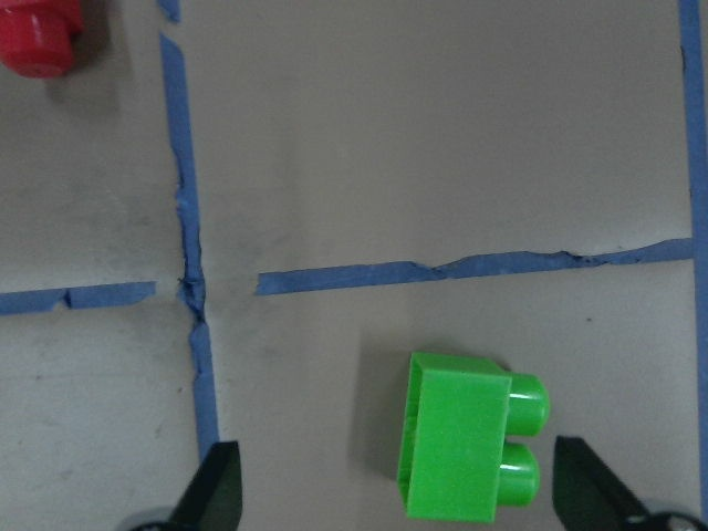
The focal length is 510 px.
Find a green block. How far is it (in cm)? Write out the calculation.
Position in the image: (460, 470)
Edges: (403, 432), (525, 446)
Apparent span = √((525 − 403)² + (446 − 432)²) = 123 px
True span ≈ 5.4 cm
Distance from the camera = focal length × true span ÷ apparent span = 510 × 5.4 ÷ 123 = 22.4 cm
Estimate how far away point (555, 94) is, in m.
0.24
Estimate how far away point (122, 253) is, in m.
0.23
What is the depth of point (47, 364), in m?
0.23
